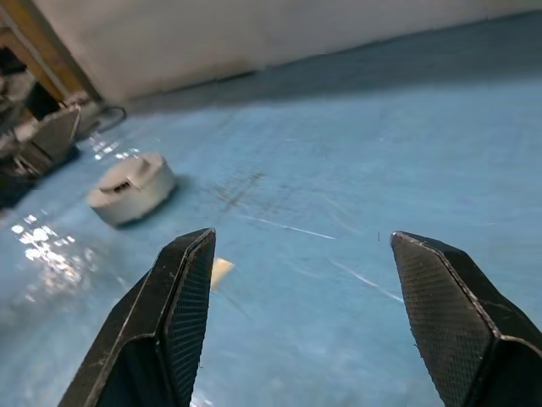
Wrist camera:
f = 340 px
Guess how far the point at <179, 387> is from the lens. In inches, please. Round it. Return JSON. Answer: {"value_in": 3}
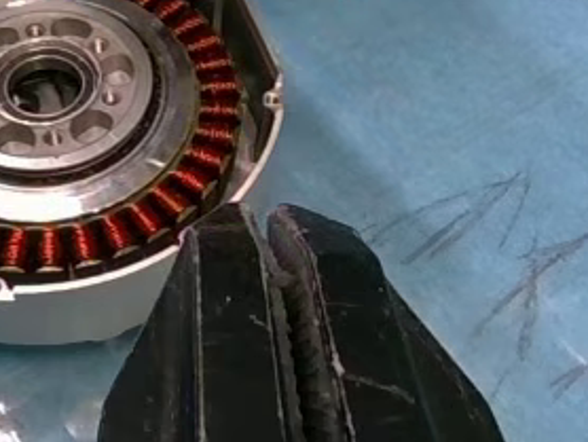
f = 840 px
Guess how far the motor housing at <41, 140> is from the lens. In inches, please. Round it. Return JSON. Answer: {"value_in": 6}
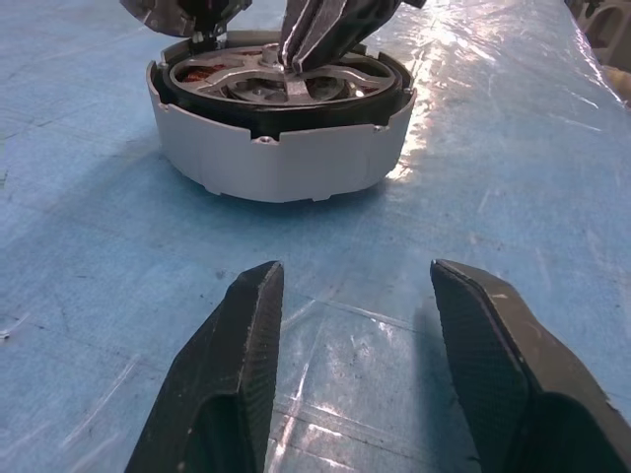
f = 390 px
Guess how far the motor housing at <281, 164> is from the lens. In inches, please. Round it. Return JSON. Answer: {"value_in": 5}
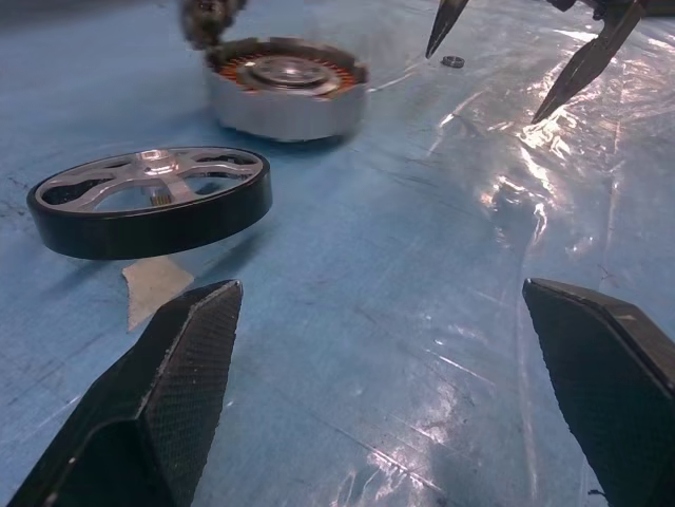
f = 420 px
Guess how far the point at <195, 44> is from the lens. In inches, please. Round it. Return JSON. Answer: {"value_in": 9}
